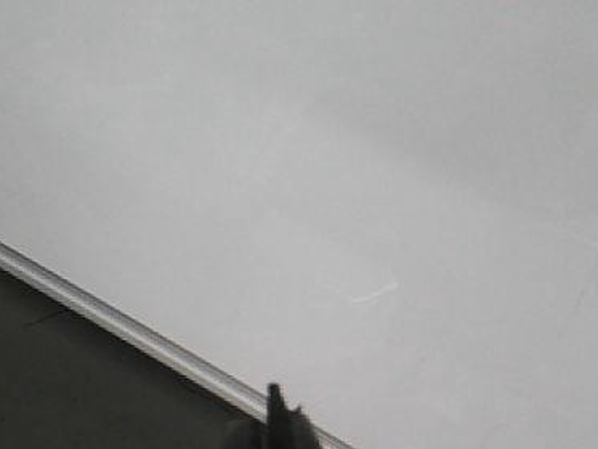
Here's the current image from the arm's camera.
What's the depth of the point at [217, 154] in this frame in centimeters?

42.5 cm.

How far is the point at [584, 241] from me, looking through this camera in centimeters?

36.7 cm.

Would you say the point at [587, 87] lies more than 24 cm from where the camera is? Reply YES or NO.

YES.

